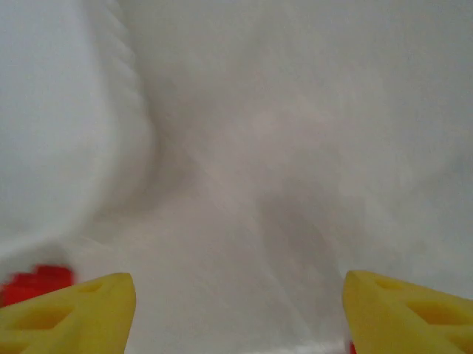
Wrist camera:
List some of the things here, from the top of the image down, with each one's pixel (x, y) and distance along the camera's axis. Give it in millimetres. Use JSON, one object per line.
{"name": "white plastic tray", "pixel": [77, 138], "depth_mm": 201}
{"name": "red block", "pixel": [46, 279], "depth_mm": 191}

